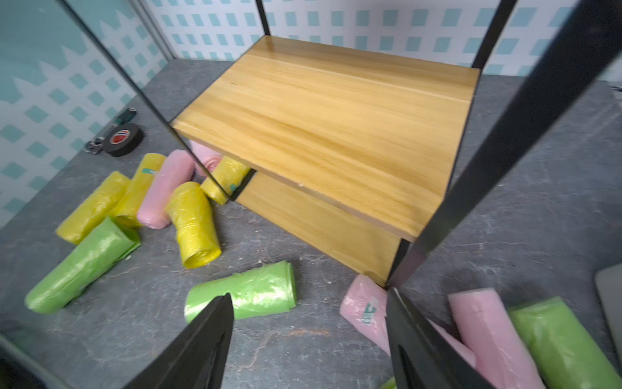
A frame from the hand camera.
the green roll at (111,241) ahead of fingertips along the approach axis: 0.213 meters
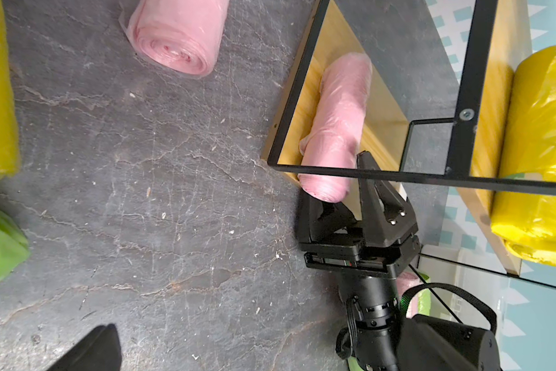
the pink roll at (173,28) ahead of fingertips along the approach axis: 0.145 meters
